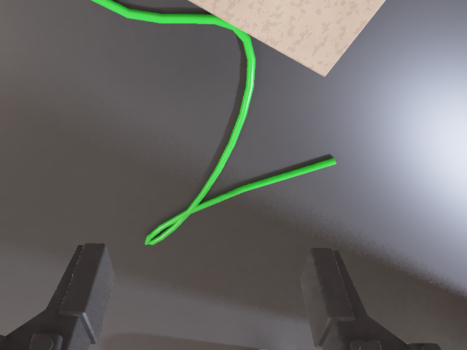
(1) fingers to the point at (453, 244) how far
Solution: roughly 22.6 cm
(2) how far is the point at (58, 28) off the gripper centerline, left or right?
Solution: Looks like 6.7 cm left.
